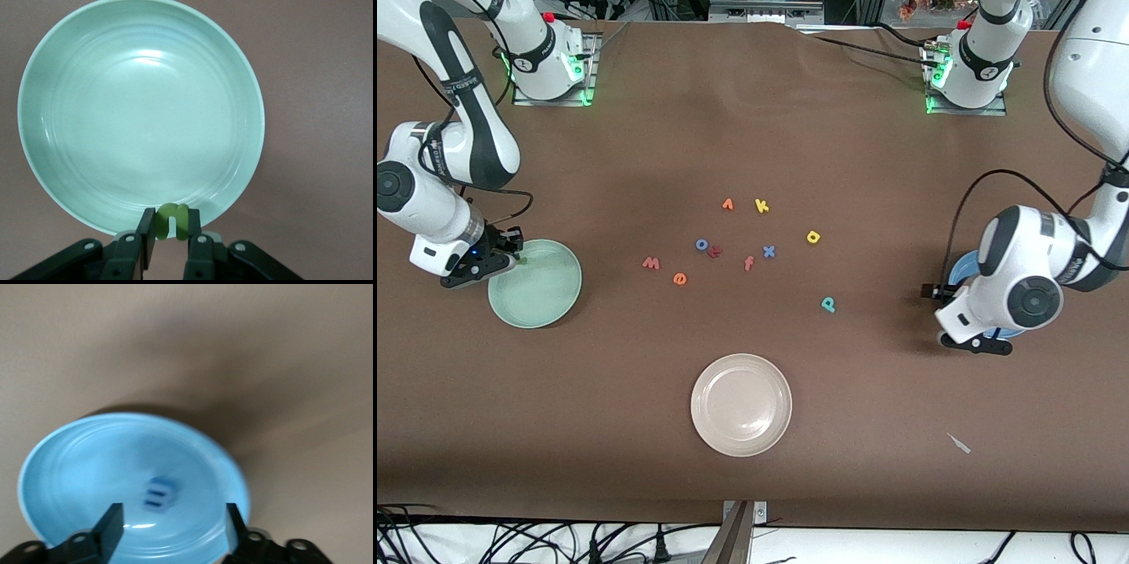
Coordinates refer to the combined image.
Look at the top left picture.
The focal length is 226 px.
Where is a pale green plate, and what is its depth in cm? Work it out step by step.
Pixel: (139, 111)
Endpoints: (17, 126), (262, 101)
Size in the image = √((262 − 17)² + (126 − 101)²) = 246 px
Physical size ≈ 19.7 cm
Depth = focal length × physical size / size in the image = 226 × 19.7 / 246 = 18.1 cm
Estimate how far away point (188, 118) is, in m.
0.201
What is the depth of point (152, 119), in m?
0.202
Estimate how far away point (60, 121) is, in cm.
19.9
